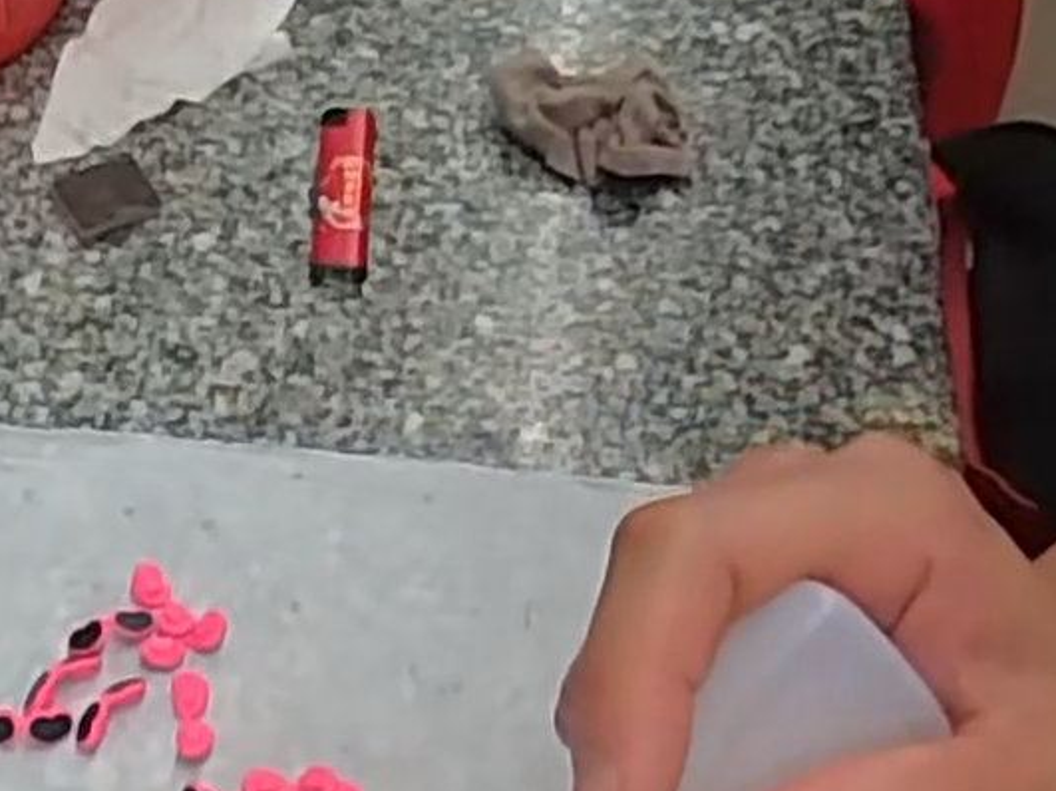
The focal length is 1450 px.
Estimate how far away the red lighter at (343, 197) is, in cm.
50.3
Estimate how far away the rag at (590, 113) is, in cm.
52.1
